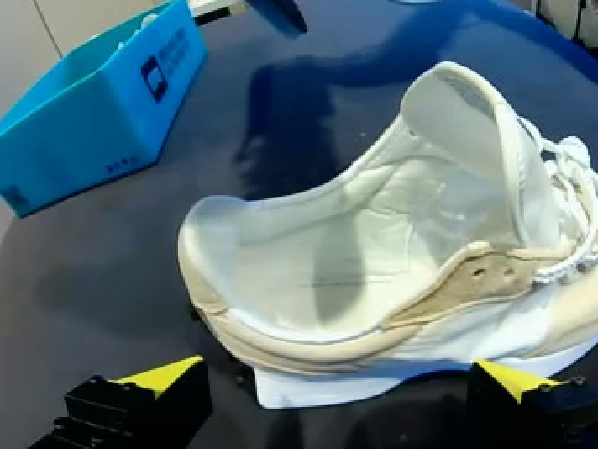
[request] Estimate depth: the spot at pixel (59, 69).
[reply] 0.561 m.
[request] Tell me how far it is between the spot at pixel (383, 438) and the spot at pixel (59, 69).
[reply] Looks like 0.802 m.
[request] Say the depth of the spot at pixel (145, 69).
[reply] It's roughly 0.402 m from the lens.
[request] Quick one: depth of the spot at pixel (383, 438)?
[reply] The camera is 0.168 m from the spot at pixel (383, 438).
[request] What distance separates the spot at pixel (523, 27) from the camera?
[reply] About 0.453 m from the camera.
